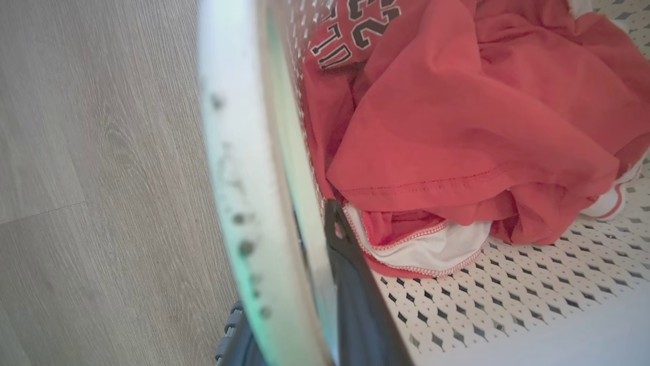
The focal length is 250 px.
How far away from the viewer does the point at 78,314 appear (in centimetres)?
36.4

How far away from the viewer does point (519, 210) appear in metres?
0.163

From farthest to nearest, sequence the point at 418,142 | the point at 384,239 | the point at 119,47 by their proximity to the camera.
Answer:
the point at 119,47
the point at 384,239
the point at 418,142

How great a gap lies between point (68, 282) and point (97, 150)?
21.0cm

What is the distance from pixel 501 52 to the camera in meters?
0.141

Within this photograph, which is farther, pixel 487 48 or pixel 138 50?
pixel 138 50

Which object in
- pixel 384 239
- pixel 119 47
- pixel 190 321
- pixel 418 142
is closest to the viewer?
pixel 418 142

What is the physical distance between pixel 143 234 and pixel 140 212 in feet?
0.109

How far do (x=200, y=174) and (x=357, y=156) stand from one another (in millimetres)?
300

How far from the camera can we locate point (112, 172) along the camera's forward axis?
35.1 cm

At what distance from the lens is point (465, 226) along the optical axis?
0.549ft

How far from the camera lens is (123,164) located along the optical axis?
0.351 meters

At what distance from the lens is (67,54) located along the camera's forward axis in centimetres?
33.1

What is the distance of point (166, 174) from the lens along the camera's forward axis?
0.359 m

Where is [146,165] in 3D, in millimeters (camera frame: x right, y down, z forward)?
(-256, -14, 355)

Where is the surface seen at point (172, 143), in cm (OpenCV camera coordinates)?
(-21.9, -4.6, 35.7)

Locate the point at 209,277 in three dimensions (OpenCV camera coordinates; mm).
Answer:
(-175, 158, 378)

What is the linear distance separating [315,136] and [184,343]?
1.414ft

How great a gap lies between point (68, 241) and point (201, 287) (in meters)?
0.206

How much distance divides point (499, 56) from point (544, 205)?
9.8 centimetres

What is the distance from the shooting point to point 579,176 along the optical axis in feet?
0.463

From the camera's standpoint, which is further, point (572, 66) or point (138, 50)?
point (138, 50)

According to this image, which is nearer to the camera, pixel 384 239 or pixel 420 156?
pixel 420 156
